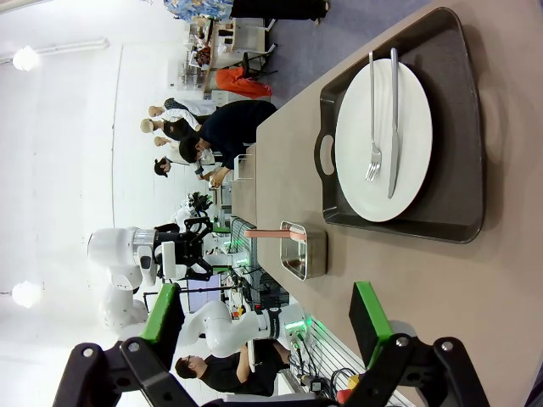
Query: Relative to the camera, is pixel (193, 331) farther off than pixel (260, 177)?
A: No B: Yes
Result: A
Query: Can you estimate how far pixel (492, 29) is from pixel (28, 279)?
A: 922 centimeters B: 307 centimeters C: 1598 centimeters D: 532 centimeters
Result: D
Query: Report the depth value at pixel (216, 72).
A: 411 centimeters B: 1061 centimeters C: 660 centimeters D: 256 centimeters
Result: A
